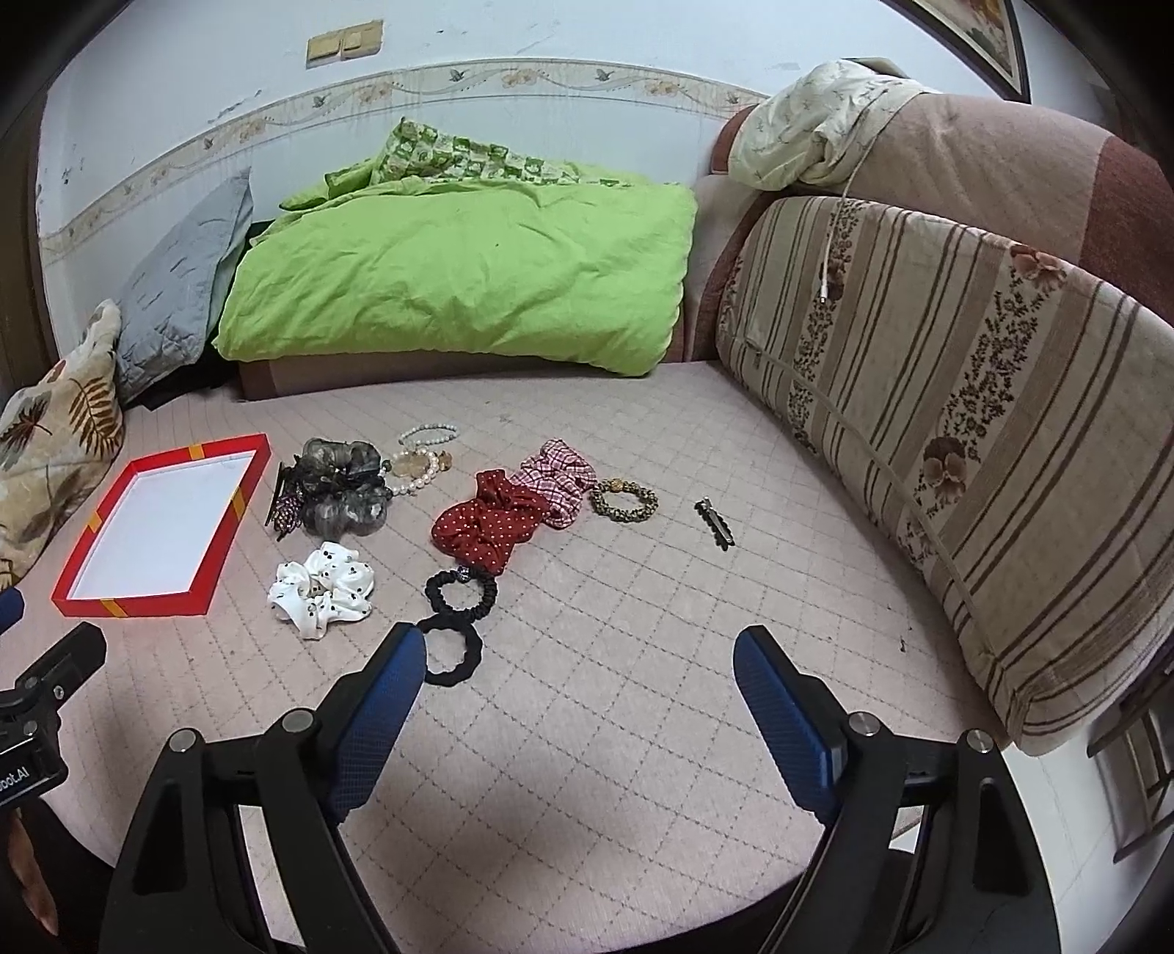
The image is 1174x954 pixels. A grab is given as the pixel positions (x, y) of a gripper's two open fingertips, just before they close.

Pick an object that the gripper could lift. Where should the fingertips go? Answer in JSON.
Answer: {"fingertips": [[471, 495], [541, 534]]}

